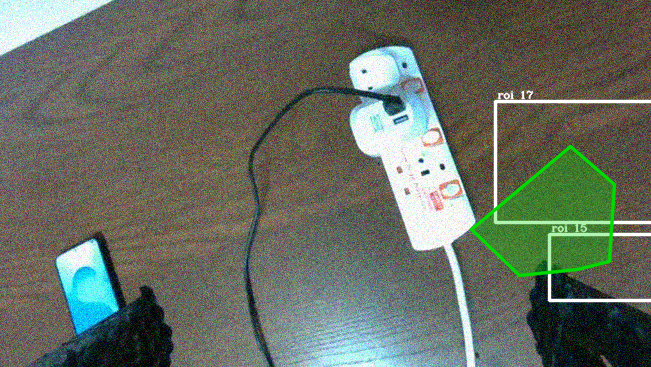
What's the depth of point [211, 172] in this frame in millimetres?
about 439 millimetres
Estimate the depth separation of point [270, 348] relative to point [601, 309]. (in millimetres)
about 341 millimetres
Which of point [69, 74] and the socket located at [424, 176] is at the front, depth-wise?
the socket located at [424, 176]
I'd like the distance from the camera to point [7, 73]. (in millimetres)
about 525 millimetres
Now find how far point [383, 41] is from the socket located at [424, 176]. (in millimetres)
about 157 millimetres
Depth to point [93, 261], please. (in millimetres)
about 462 millimetres
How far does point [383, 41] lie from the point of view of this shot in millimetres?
about 397 millimetres
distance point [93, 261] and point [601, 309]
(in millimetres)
about 526 millimetres
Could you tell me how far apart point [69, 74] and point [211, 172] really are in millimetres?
about 254 millimetres
